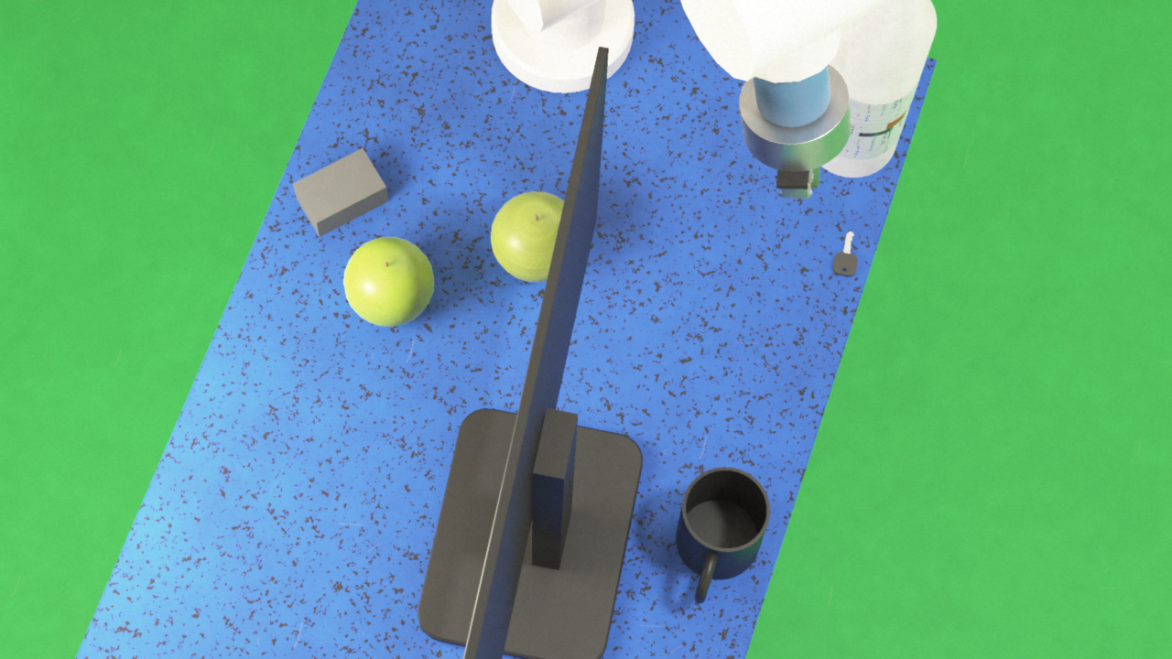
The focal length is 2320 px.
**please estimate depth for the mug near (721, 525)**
6.8 ft

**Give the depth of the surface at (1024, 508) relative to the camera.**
9.1 ft

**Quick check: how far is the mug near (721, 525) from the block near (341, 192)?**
1.5 ft

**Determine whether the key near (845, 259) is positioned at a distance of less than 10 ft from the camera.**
yes

